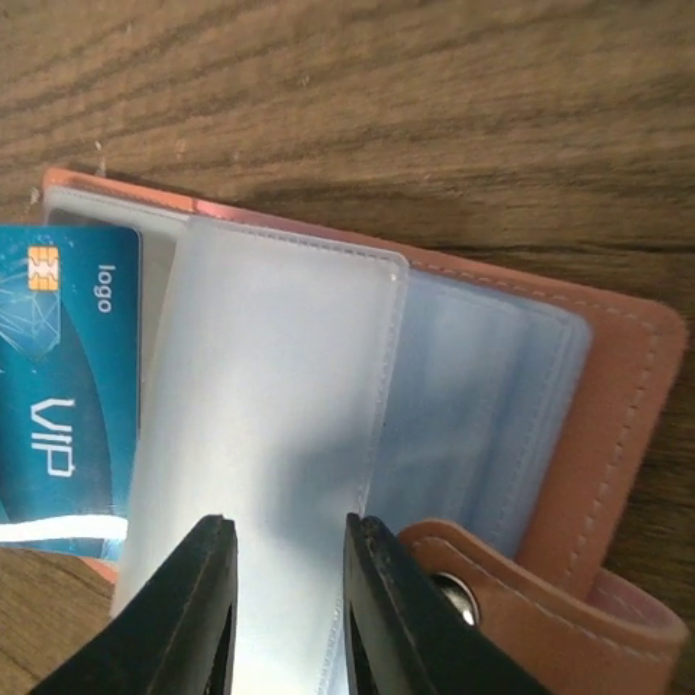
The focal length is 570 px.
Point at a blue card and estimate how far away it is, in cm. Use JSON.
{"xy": [41, 297], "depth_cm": 13.8}
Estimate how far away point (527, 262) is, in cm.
9.4
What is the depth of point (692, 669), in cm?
8.2
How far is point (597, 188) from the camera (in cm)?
8.8
